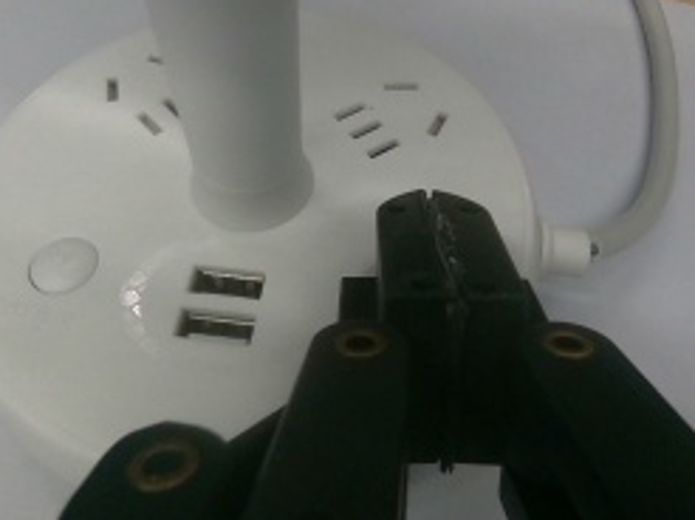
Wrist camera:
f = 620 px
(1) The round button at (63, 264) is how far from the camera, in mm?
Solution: I'd estimate 113 mm.
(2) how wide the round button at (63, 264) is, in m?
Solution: Close to 0.013 m.
